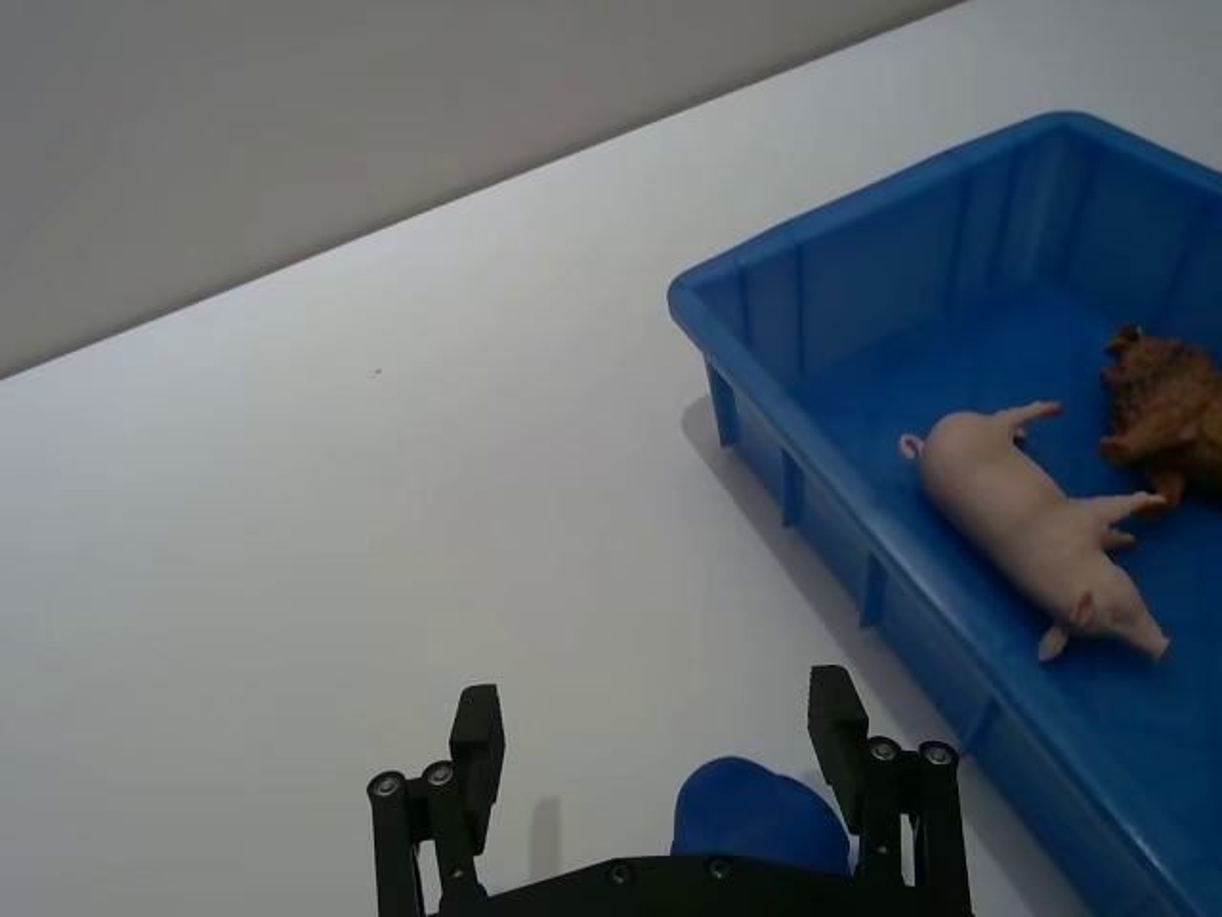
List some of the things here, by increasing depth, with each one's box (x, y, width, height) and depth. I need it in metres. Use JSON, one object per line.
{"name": "pink toy pig", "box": [899, 401, 270, 260], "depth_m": 0.215}
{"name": "brown toy animal", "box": [1100, 325, 122, 183], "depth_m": 0.233}
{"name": "blue plastic bin", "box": [670, 115, 552, 802], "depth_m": 0.316}

